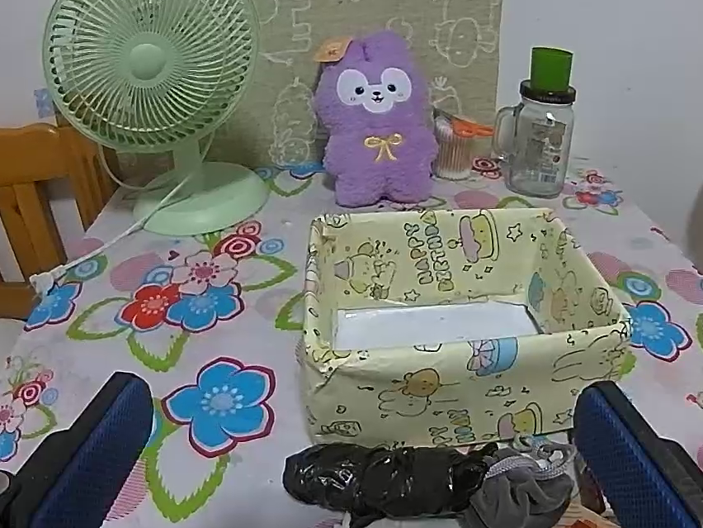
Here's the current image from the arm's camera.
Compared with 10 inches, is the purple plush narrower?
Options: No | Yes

Yes

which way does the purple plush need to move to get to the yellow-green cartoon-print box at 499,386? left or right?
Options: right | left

right

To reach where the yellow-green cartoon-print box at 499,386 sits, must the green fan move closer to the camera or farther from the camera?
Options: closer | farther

closer

